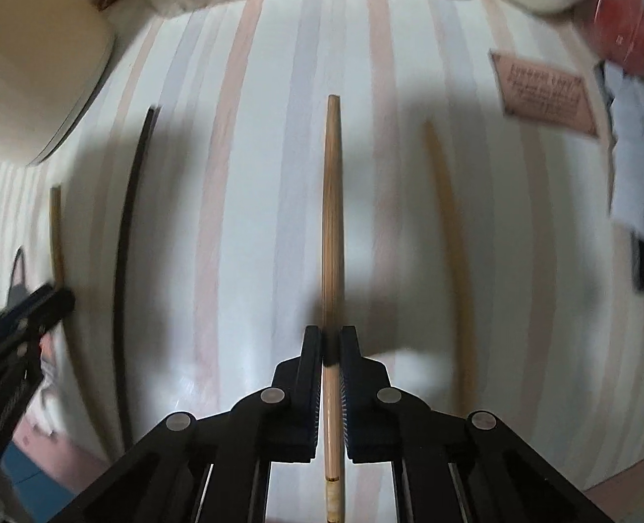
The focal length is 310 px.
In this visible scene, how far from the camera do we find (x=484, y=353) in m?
0.124

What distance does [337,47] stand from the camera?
13.7 centimetres

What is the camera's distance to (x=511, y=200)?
0.126 meters

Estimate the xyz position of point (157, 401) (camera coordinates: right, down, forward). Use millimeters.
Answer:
(-91, 77, 139)

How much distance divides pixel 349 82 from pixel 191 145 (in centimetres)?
8.8

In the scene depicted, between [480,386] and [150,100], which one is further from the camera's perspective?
[150,100]

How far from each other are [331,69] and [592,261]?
0.174m

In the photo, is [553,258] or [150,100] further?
[150,100]

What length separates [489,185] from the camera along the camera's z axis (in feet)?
0.418

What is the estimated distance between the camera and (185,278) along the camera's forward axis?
0.457 feet

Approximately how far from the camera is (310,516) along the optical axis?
12.7 cm

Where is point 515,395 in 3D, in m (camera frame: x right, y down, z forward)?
(0.096, 0.068, 0.120)

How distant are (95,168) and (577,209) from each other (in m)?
0.287

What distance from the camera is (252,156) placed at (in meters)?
0.139

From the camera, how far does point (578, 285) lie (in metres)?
0.118

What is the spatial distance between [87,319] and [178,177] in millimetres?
106

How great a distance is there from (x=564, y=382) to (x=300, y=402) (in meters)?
0.144

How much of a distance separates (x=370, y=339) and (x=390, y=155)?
0.274 feet

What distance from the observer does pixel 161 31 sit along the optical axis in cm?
15.2

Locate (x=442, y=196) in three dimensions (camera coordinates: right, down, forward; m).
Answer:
(0.055, -0.029, 0.130)
